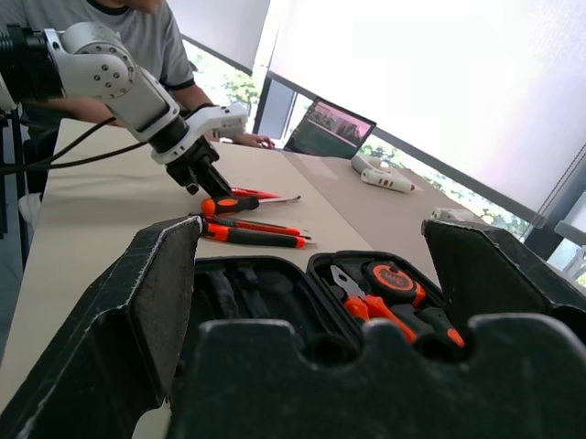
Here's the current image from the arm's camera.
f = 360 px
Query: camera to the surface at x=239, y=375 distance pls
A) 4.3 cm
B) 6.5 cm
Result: A)
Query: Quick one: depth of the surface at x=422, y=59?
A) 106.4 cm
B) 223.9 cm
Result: A)
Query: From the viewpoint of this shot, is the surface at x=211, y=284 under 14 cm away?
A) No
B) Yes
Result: A)
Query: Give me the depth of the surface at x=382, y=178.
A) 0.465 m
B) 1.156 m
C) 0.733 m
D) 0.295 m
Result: C)
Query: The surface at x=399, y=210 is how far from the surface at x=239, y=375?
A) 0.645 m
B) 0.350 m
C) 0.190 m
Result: A)
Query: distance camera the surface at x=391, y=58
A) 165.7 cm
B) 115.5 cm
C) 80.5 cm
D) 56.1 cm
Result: B)
